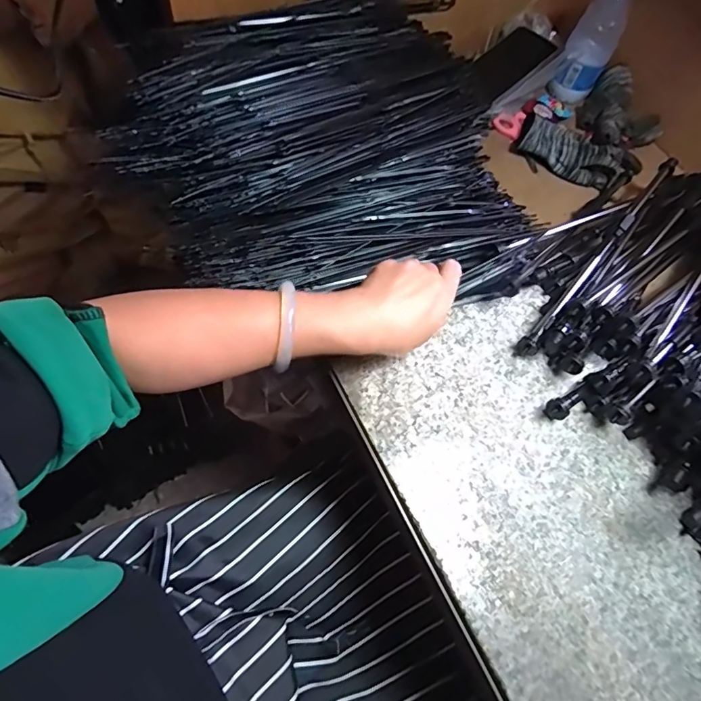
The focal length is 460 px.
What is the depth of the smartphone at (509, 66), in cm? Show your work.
Edge pixels: (479, 101), (552, 42)
True span across the line of sight ≈ 13.4 cm
Span in the image = √((552 - 479)² + (101 - 42)²) = 94 px
Depth = focal length × true span / span in the image = 460 × 13.4 / 94 = 65.6 cm
